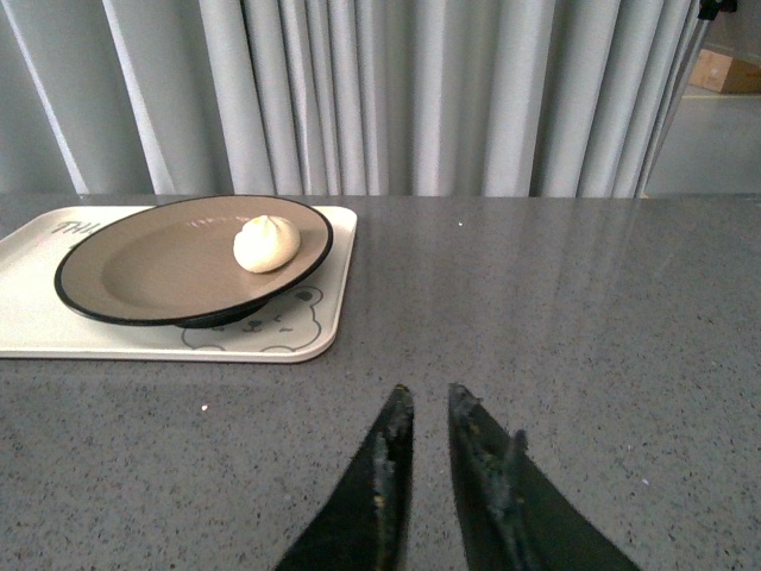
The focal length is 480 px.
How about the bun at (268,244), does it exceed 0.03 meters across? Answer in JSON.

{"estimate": true}

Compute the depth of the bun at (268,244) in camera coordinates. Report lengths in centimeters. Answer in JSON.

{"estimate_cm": 41}

